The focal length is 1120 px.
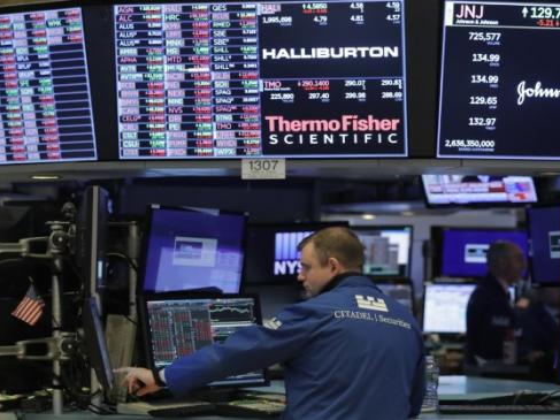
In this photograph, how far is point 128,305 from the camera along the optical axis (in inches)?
175

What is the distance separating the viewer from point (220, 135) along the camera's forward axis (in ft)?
14.2

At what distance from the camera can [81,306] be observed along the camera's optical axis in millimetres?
4172

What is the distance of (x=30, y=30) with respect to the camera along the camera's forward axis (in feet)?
14.6

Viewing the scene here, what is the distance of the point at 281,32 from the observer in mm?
4230

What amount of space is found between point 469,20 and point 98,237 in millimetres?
1591

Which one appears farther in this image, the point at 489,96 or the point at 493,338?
the point at 493,338

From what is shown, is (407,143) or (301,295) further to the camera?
(301,295)

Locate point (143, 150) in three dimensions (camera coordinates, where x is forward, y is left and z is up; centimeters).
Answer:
(438, 53, 23)

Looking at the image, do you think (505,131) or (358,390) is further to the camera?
(505,131)

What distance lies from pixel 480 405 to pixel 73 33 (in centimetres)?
215

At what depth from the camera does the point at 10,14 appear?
14.6ft

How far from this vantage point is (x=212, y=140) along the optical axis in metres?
4.32

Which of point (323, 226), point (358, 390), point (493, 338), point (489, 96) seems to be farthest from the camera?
point (493, 338)

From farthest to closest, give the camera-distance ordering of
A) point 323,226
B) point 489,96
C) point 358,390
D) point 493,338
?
point 493,338 > point 323,226 > point 489,96 > point 358,390

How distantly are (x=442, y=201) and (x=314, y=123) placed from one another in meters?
3.03

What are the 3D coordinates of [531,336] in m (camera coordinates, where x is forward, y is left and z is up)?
(6.93, -1.57, -0.79)

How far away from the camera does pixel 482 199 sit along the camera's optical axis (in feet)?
22.7

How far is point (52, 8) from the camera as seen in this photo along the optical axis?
14.4 feet

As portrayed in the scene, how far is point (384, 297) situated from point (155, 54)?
1358mm

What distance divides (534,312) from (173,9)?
3.69 meters

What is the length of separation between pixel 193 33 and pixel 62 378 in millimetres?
1378

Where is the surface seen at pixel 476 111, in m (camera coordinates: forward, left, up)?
(4.23, -0.75, 0.38)
